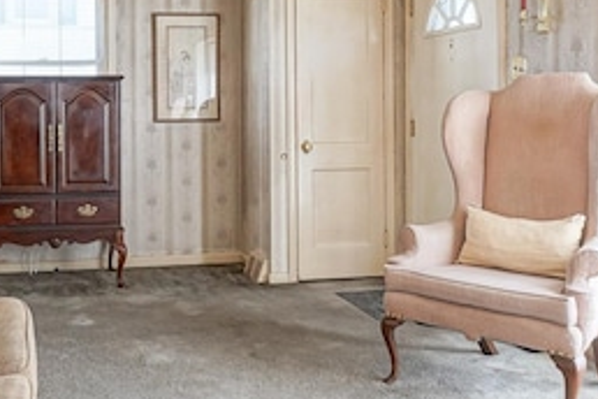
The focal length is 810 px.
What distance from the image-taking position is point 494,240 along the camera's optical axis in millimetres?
3551

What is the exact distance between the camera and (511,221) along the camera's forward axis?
3.56 metres

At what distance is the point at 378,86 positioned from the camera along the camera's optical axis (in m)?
5.59

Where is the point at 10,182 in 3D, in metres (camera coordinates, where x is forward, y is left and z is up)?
(5.20, 1.89, 0.12)

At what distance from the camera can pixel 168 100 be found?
6.01 metres

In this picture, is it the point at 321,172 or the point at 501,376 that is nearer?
the point at 501,376

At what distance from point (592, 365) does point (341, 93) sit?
2515mm

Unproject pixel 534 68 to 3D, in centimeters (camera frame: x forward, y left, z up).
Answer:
(409, -119, 67)

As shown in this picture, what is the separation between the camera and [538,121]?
144 inches

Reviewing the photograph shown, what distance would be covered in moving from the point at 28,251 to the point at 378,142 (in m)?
2.66

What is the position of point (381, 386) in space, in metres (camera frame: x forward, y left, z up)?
(3.49, -0.34, -0.77)

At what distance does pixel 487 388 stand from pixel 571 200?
2.84ft

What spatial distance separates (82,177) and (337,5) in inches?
81.9

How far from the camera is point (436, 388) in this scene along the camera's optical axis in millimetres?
3460

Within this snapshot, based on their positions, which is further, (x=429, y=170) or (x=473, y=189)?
(x=429, y=170)

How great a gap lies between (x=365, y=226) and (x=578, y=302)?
2755 millimetres

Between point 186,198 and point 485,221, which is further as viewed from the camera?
point 186,198

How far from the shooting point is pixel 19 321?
2762 millimetres

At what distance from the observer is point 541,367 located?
3738 mm

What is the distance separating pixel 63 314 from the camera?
15.4ft

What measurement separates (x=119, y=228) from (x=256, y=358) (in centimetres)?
197
